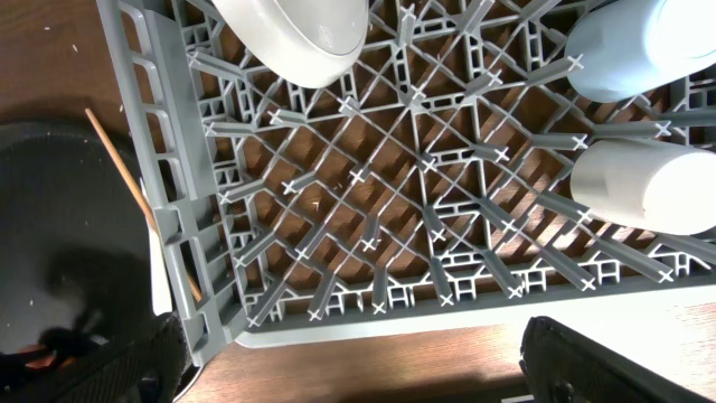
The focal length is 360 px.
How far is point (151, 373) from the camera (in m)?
0.08
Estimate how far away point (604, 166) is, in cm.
28.1
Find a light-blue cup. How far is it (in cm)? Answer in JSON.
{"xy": [649, 46], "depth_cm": 22.5}
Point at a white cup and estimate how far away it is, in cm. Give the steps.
Pixel: (653, 185)
Opposite edges: (638, 227), (652, 140)
Apparent span = √((652 − 638)² + (227 − 140)²) = 88 px
True span ≈ 6.4 cm
Depth = focal length × true span ÷ apparent span = 360 × 6.4 ÷ 88 = 26.2 cm
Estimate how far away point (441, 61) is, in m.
0.32
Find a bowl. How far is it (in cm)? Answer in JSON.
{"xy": [297, 34], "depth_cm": 20.0}
